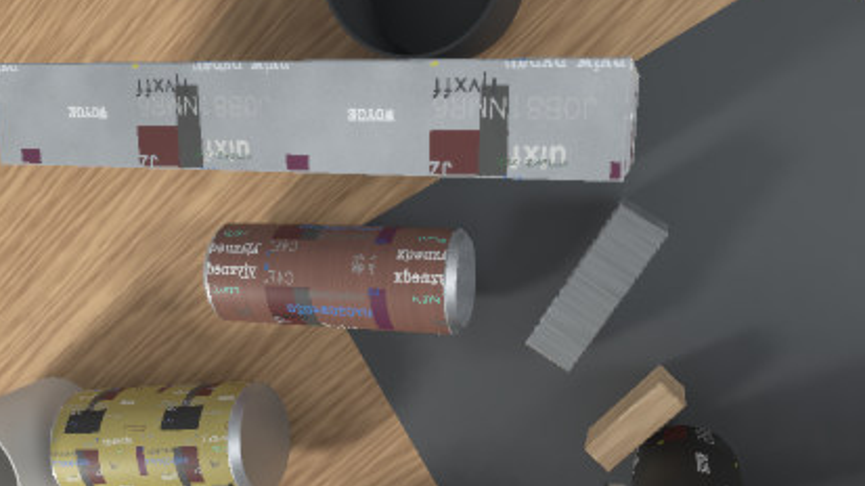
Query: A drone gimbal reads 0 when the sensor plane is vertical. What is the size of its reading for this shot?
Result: ~73 degrees
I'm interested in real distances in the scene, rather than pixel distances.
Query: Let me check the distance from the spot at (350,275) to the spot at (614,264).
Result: ~4.9 in
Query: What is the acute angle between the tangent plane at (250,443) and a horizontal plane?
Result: ~89 degrees
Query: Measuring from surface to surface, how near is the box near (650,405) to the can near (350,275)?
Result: ~3.4 in
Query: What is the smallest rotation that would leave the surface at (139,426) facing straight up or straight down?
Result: ~38 degrees
